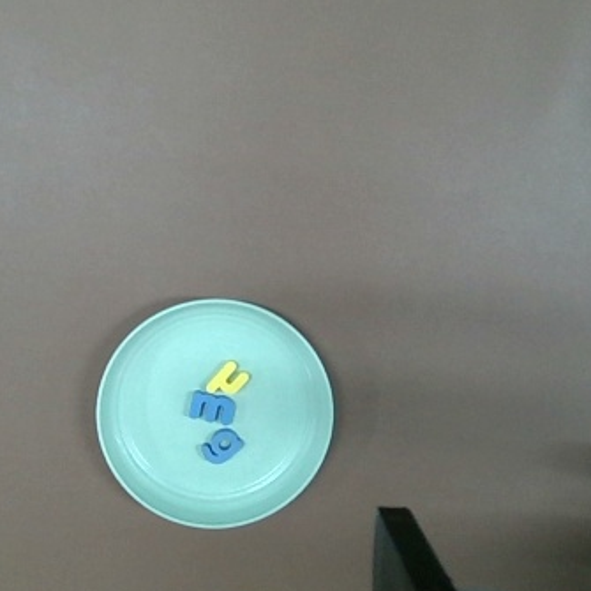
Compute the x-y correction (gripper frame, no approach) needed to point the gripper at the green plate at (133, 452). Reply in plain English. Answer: The sideways and vertical offset from the gripper's axis to the green plate at (133, 452) is 6.3 centimetres left and 12.3 centimetres down.
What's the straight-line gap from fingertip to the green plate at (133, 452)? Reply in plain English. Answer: The green plate at (133, 452) sits 44.3 centimetres from the gripper's fingertips.
